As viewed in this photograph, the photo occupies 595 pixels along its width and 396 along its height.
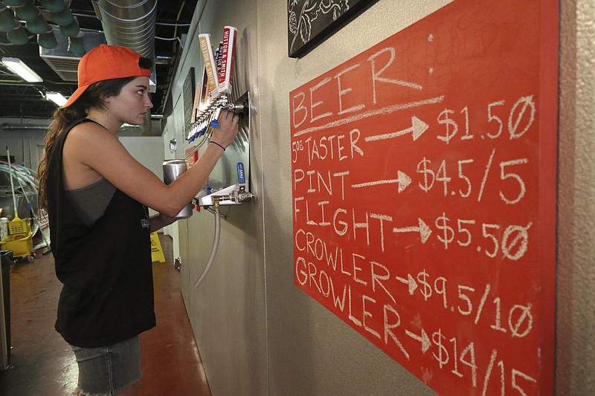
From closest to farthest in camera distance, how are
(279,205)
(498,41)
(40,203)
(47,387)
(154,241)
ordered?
(498,41) → (279,205) → (40,203) → (47,387) → (154,241)

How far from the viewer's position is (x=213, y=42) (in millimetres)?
2338

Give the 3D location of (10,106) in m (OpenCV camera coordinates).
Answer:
(-8.78, -2.80, 11.55)

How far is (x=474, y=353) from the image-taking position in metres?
0.54

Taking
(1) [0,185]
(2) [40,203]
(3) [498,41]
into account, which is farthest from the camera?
(1) [0,185]

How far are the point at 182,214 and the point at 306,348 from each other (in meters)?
0.92

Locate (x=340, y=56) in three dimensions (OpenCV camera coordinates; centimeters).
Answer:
(10, -32, 86)

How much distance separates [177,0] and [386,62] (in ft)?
16.1

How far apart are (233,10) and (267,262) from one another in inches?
47.3

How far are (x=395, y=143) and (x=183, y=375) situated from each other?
9.63ft

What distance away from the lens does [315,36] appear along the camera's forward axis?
0.92 meters

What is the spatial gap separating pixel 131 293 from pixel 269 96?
0.89m

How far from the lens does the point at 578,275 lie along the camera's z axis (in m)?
0.41

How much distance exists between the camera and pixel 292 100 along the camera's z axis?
1107 millimetres

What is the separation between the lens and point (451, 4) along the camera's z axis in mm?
544

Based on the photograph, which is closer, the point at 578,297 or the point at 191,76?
the point at 578,297

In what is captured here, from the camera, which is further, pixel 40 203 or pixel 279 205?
pixel 40 203

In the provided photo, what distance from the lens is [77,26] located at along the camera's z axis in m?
3.86

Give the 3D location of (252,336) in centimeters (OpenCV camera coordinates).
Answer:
(-20, 61, 166)

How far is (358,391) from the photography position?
0.85 meters

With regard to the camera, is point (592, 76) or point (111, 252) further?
point (111, 252)

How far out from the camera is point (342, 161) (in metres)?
0.86

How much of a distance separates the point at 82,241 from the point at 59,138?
1.20ft
